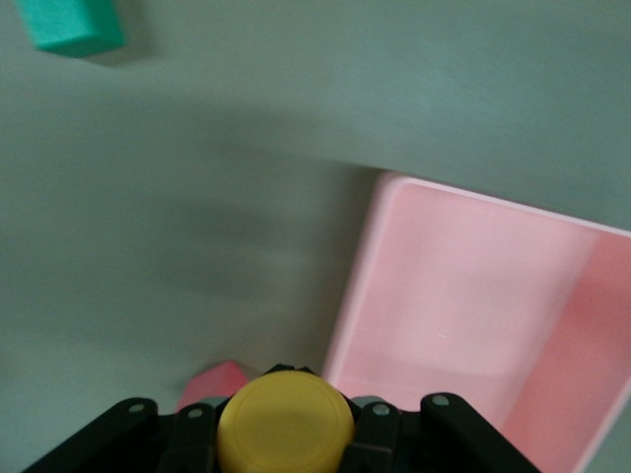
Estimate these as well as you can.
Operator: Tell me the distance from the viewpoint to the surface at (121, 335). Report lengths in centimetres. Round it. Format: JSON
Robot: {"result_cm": 42}
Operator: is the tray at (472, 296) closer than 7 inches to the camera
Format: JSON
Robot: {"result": false}
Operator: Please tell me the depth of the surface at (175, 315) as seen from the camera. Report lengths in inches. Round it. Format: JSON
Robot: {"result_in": 16}
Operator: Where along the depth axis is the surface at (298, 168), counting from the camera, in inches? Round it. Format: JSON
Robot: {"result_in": 14}
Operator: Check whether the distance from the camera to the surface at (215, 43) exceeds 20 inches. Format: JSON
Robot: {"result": false}
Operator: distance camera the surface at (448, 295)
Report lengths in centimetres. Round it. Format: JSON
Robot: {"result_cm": 39}
